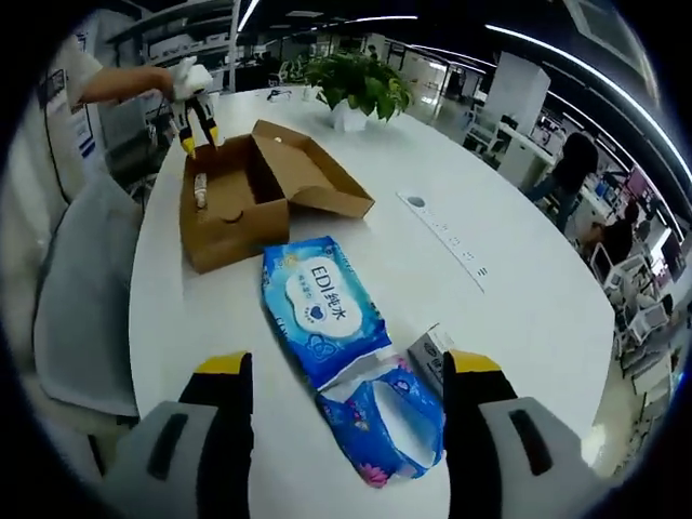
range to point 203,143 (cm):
60
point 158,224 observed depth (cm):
34
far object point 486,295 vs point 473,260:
point 473,260
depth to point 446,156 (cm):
73
